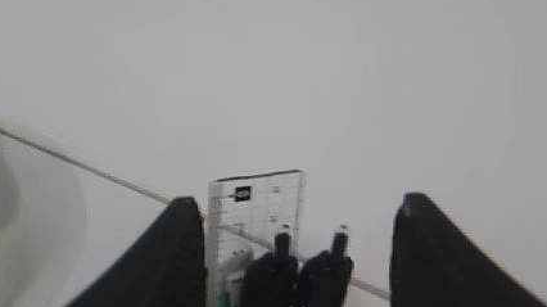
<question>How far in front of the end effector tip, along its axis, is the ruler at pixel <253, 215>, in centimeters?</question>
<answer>5.6 centimeters</answer>
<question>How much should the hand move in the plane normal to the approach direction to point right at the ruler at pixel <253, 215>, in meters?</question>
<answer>0.012 meters left; 0.042 meters down</answer>
